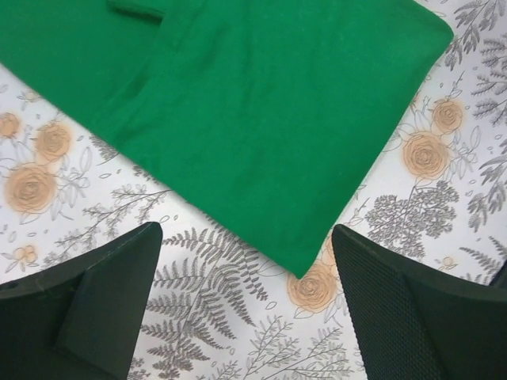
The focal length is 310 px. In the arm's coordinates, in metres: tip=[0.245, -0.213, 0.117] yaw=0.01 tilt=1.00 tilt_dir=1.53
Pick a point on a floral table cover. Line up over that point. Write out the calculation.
Floral table cover: at (227, 316)
Going straight down, the gripper lands at: (237, 230)
Offset right in the image: about -0.007 m
Offset up in the image: about -0.067 m
Image right, in the arm's axes = (cos(yaw), sin(yaw)) = (cos(0.01), sin(0.01)) = (1.000, 0.010)
Image up, in the arm's axes = (-sin(yaw), cos(yaw)) = (-0.010, 1.000)
Move = offset right * image right + offset up * image up = -0.007 * (1.000, 0.010) + (-0.067) * (-0.010, 1.000) = (-0.006, -0.067) m
Target = tip + move = (0.245, -0.213) + (-0.006, -0.067) = (0.239, -0.280) m
Distance to move = sqrt((-0.006)^2 + (-0.067)^2) = 0.067 m
Lined up before the move (within 0.02 m)? 0.067 >= 0.02, so no
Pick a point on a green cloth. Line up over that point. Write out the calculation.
Green cloth: at (261, 106)
Going straight down, the gripper lands at: (237, 230)
Offset right in the image: about 0.018 m
Offset up in the image: about 0.097 m
Image right, in the arm's axes = (cos(yaw), sin(yaw)) = (cos(0.01), sin(0.01)) = (1.000, 0.010)
Image up, in the arm's axes = (-sin(yaw), cos(yaw)) = (-0.010, 1.000)
Move = offset right * image right + offset up * image up = 0.018 * (1.000, 0.010) + 0.097 * (-0.010, 1.000) = (0.017, 0.097) m
Target = tip + move = (0.245, -0.213) + (0.017, 0.097) = (0.262, -0.116) m
Distance to move = sqrt(0.017^2 + 0.097^2) = 0.098 m
Lined up before the move (within 0.02 m)? 0.098 >= 0.02, so no
